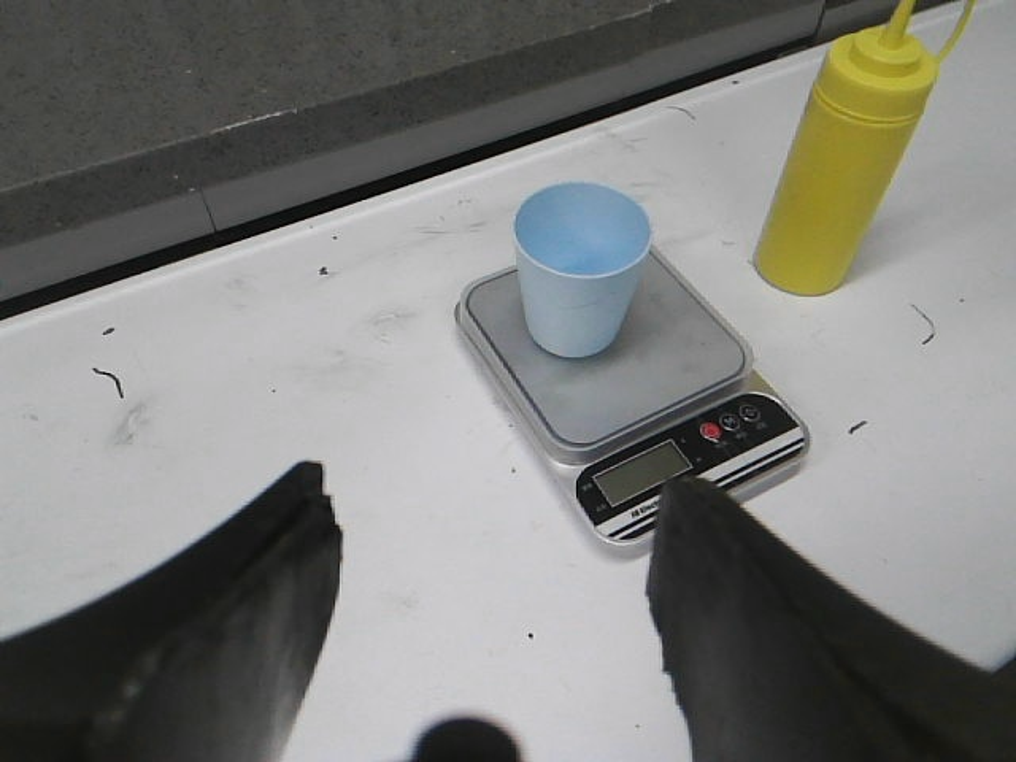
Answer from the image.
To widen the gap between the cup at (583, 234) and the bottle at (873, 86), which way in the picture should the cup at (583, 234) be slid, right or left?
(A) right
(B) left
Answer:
B
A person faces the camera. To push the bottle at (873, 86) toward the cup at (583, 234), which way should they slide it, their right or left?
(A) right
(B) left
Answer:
A
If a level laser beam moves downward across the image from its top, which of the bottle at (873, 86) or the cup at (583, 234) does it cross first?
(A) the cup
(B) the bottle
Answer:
B
